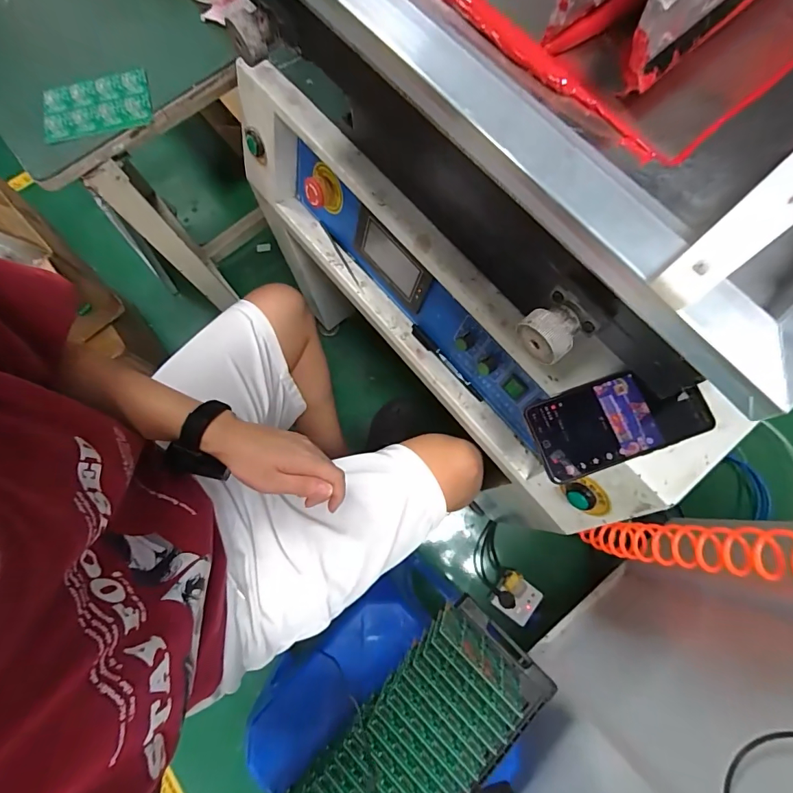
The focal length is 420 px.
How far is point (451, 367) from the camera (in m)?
0.570
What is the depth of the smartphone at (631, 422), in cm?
39.9
